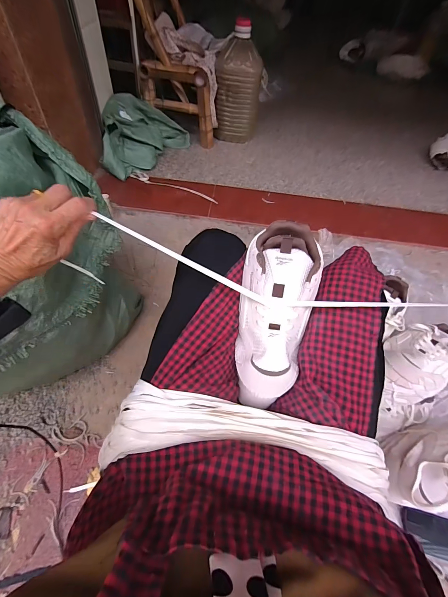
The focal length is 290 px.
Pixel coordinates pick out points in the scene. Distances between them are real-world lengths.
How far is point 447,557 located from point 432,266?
773 millimetres

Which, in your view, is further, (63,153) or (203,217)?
(203,217)

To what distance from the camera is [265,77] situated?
1.67 metres

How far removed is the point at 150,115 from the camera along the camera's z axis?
4.088ft

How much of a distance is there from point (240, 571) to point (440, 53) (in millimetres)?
2737

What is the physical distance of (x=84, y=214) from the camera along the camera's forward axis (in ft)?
1.09

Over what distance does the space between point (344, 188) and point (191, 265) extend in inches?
41.16

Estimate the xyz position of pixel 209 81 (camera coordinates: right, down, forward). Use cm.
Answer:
(-5.7, -86.4, 115.3)

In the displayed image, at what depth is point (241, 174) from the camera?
1.19 metres

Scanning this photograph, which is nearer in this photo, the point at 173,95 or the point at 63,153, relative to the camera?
the point at 63,153

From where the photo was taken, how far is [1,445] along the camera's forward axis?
2.248 ft

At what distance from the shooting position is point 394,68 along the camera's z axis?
1.88 meters

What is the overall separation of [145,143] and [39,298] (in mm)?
919

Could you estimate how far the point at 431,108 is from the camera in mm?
1728

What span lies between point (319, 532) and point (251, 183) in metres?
1.14

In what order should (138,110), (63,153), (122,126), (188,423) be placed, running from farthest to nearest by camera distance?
(138,110), (122,126), (63,153), (188,423)

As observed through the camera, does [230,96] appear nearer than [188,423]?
No

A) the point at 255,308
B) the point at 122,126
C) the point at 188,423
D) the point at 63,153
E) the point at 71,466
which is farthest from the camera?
the point at 122,126

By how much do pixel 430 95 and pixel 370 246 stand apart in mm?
1615

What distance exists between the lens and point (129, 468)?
0.30m

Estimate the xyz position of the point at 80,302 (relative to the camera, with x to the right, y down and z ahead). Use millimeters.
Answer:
(-303, 8, 612)

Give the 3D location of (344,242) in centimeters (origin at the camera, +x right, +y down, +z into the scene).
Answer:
(40.1, -18.8, 96.6)

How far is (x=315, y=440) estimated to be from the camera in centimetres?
33.8
